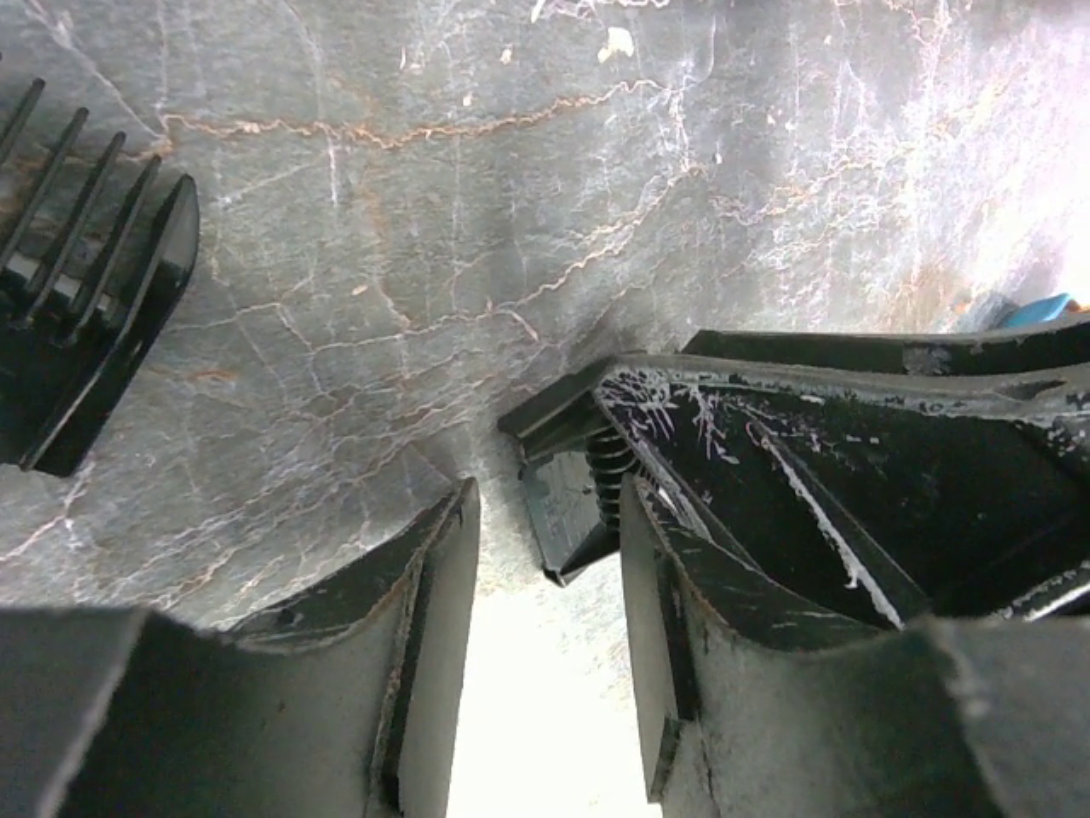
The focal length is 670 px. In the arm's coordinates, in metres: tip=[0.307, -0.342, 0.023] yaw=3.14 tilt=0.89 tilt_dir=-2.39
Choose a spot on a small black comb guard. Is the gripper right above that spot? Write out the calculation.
Small black comb guard: at (80, 322)
Going straight down, the gripper lands at: (507, 476)
Gap right in the picture ≈ -0.078 m
Gap up in the picture ≈ 0.050 m
Picture right, in the arm's axes = (cos(yaw), sin(yaw)) = (cos(3.14), sin(3.14)) = (-1.000, 0.002)
Picture up, in the arm's axes = (-sin(yaw), cos(yaw)) = (-0.002, -1.000)
Move = gap right · picture right + gap up · picture up = -0.078 · (-1.000, 0.002) + 0.050 · (-0.002, -1.000) = (0.078, -0.050) m
Goal = tip + move = (0.307, -0.342) + (0.078, -0.050) = (0.385, -0.392) m
Distance to move = √(0.078² + (-0.050)²) = 0.093 m
Lined up (within 0.02 m)? 0.093 ≥ 0.02, so no
